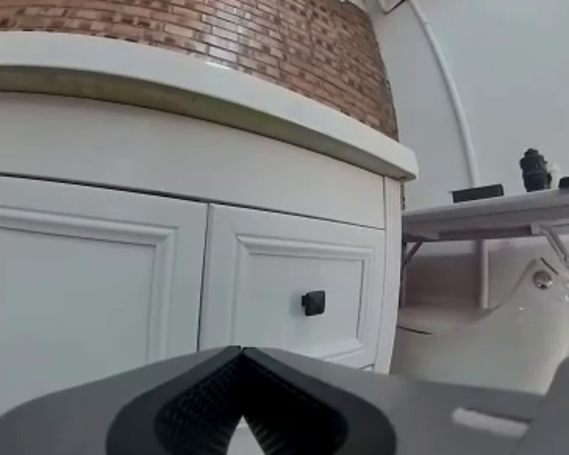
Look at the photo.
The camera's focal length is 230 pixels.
[request] What depth would a depth sensor at the camera report for the cabinet near <75, 288>? Answer in mm. A rough figure will do. Reply in plain English.
[reply] 162 millimetres.
[request] If I'm looking through this camera, how far away is the spot at pixel <390, 161>? Answer in mm. A rough figure will do. Reply in plain English.
[reply] It's about 366 millimetres away.
[request] Estimate depth: the spot at pixel <157, 371>. Answer in mm. A rough figure will do. Reply in plain English.
[reply] Around 72 millimetres.
[request] Who is nearer to the camera, the spot at pixel <30, 260> or the spot at pixel <410, 175>? Reply in plain English.
[reply] The spot at pixel <30, 260> is in front.
